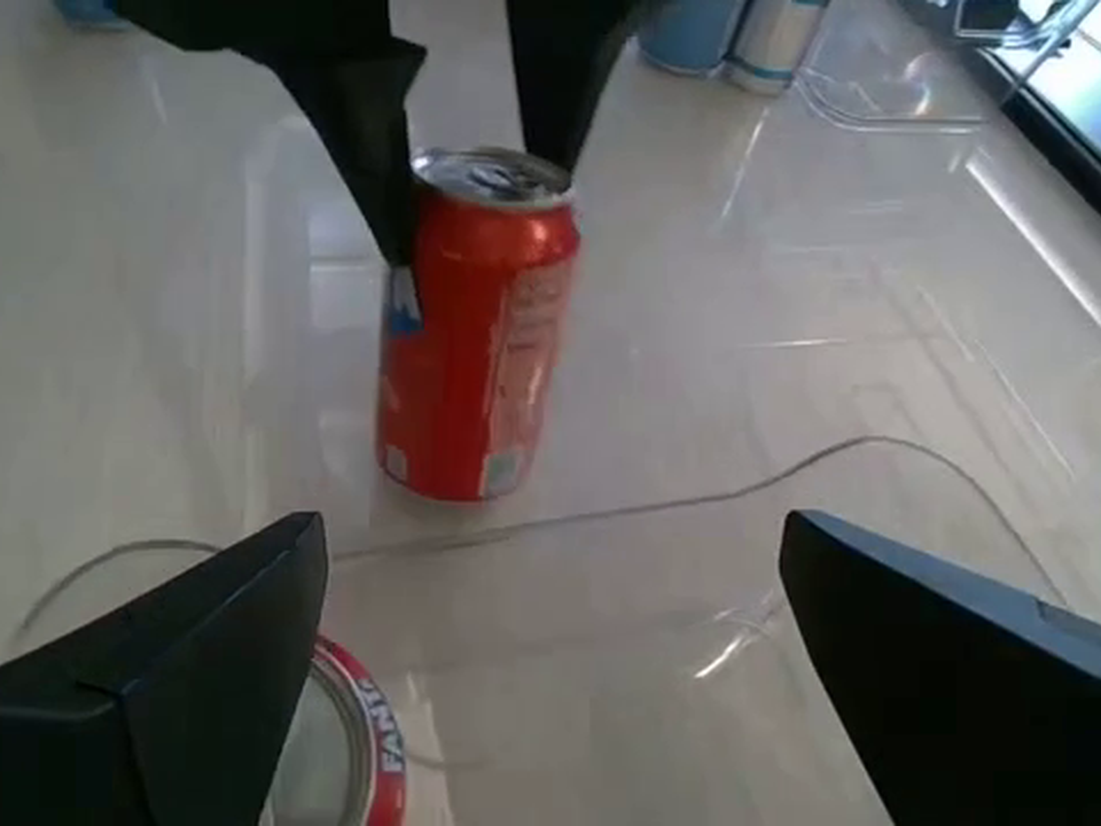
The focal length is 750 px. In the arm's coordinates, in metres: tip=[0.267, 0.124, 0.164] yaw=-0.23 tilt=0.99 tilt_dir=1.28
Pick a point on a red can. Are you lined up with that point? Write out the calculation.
Red can: pixel (475, 301)
Where the gripper would land if it went straight down: (475, 776)
Gap right in the picture ≈ -0.009 m
Gap up in the picture ≈ 0.115 m
Picture right, in the arm's axes = (cos(yaw), sin(yaw)) = (cos(-0.23), sin(-0.23)) = (0.974, -0.228)
Picture up, in the arm's axes = (-sin(yaw), cos(yaw)) = (0.228, 0.974)
Move = gap right × picture right + gap up × picture up = -0.009 × (0.974, -0.228) + 0.115 × (0.228, 0.974) = (0.017, 0.114) m
New position = tip + move = (0.267, 0.124) + (0.017, 0.114) = (0.284, 0.238) m
Length of the move = √(0.017² + 0.114²) = 0.115 m
Lined up (within 0.02 m)? 0.115 ≥ 0.02, so no
